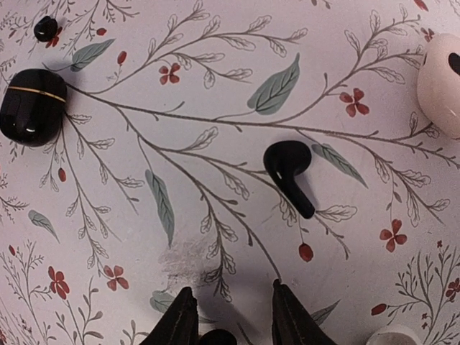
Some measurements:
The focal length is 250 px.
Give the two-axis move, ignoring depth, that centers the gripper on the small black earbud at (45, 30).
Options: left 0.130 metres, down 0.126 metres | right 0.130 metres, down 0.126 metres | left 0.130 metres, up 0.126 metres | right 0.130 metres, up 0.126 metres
left 0.130 metres, up 0.126 metres
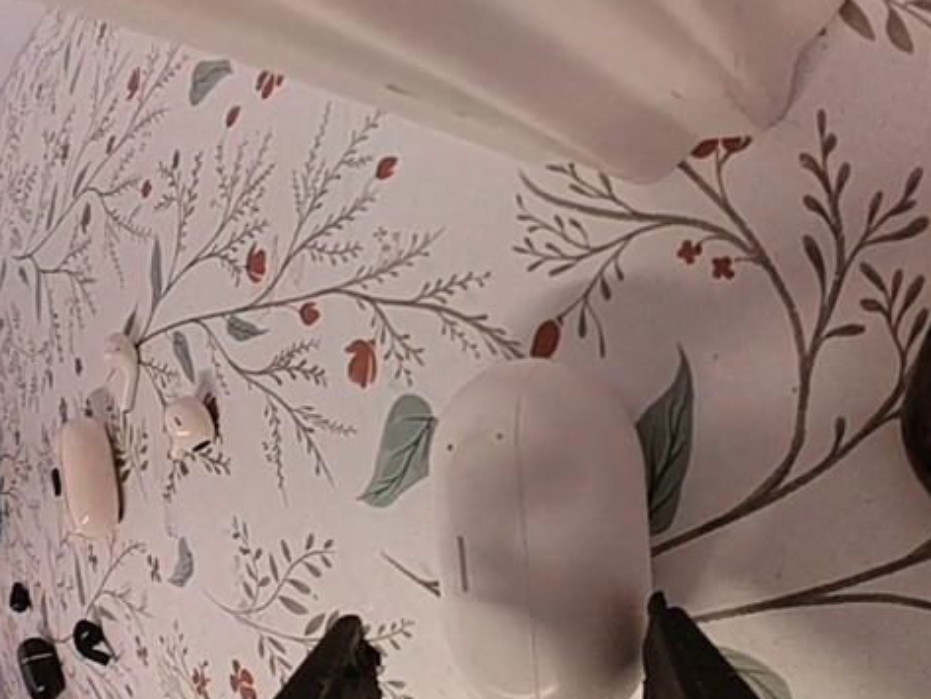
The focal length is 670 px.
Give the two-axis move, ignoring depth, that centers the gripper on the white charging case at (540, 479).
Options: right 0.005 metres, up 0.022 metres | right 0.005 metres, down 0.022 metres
right 0.005 metres, up 0.022 metres
